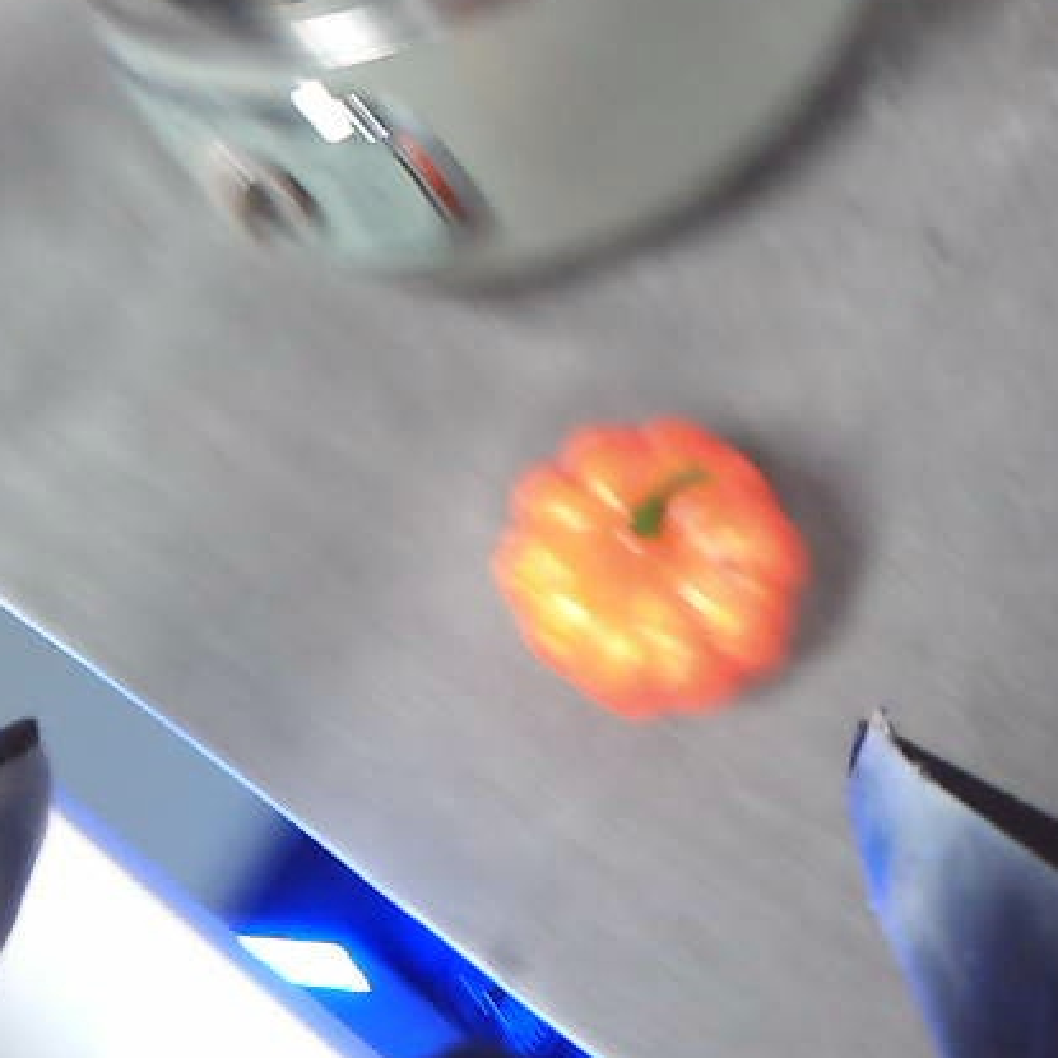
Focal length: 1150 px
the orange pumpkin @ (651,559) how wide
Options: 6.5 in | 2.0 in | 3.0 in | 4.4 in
3.0 in
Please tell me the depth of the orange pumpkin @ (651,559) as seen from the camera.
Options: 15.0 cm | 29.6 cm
29.6 cm
